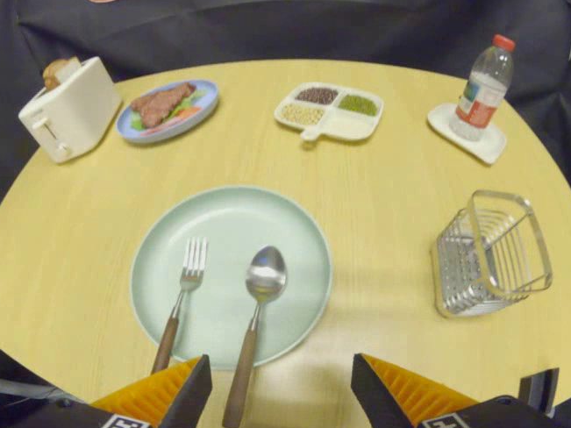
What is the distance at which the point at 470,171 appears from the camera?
1.138ft

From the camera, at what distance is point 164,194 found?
1.157ft

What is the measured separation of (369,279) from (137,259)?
0.789 feet

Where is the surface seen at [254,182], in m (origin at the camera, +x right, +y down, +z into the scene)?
(-0.038, -0.045, 0.352)

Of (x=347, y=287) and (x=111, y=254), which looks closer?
(x=347, y=287)

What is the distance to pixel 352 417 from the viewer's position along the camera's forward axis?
7.00 inches

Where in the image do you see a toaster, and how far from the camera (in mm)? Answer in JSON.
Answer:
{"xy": [72, 109], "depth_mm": 348}

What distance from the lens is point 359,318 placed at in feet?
0.782

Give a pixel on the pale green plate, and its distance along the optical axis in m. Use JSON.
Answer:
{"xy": [298, 221], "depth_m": 0.291}

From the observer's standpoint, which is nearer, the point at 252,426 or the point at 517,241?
the point at 252,426

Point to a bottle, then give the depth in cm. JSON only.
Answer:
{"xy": [484, 88], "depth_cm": 29.6}

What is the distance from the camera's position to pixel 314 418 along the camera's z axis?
18.0cm

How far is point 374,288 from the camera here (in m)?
0.256

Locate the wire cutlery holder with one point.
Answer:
(489, 254)

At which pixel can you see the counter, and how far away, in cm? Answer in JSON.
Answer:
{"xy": [70, 230], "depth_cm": 33.0}

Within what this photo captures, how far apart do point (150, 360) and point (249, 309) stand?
122mm

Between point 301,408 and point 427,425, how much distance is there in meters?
0.180

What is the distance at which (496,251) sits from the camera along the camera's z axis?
0.262 metres

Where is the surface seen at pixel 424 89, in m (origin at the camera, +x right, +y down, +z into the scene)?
(0.301, -0.324, 0.509)

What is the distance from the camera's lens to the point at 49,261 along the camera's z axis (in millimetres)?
298

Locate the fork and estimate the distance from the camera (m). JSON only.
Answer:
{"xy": [188, 283], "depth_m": 0.263}

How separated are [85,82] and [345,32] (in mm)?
624

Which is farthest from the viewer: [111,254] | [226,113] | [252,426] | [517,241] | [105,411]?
[226,113]
